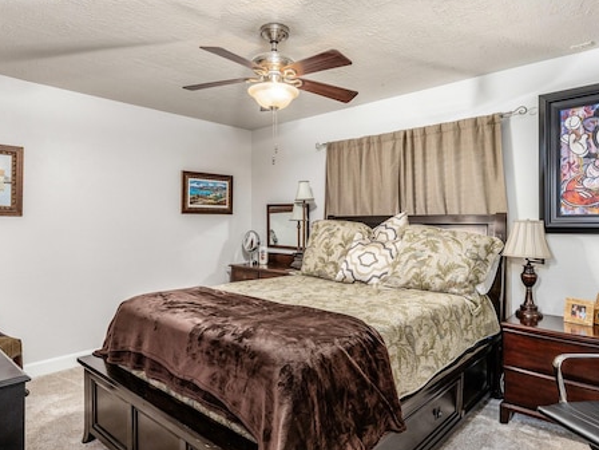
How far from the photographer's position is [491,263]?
9.72ft

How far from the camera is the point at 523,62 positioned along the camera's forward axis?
3.15 m

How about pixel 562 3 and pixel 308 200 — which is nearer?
pixel 562 3

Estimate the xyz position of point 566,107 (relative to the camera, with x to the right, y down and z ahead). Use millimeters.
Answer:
(1913, -837, 2984)

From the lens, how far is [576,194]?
116 inches

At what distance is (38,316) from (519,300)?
13.3 ft

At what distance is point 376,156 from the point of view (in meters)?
4.09

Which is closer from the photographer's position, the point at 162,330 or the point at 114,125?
the point at 162,330

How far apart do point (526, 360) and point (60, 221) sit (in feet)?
12.9

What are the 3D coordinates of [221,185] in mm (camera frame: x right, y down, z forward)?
(-942, -474, 5080)

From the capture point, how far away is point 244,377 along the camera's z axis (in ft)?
5.60

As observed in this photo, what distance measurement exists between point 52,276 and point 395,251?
302cm

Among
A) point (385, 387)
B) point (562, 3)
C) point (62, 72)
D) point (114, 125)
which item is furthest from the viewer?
point (114, 125)

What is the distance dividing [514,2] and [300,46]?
1286mm

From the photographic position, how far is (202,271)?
16.2ft

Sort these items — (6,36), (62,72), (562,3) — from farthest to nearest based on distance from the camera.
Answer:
(62,72), (6,36), (562,3)

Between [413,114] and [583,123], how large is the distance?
4.56 ft

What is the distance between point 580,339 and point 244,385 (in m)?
2.08

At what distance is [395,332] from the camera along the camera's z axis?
6.92ft

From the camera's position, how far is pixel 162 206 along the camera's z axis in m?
4.56

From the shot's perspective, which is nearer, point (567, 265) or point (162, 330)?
point (162, 330)

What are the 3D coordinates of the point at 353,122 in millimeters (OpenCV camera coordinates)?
(570, -1071, 4397)

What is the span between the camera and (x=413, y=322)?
2.26m
